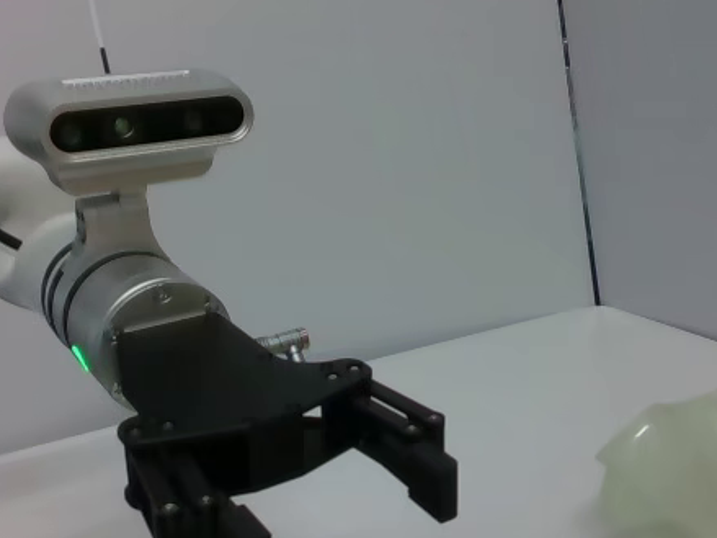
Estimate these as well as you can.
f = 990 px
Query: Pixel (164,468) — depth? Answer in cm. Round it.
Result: 28 centimeters.
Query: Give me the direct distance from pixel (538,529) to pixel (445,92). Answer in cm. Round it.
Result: 47 centimeters.
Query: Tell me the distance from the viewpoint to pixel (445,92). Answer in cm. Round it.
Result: 89 centimeters.
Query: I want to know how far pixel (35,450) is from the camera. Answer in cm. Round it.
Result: 81 centimeters.
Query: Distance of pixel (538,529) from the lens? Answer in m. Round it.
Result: 0.53 meters.
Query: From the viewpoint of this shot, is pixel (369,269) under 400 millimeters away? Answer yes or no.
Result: No.
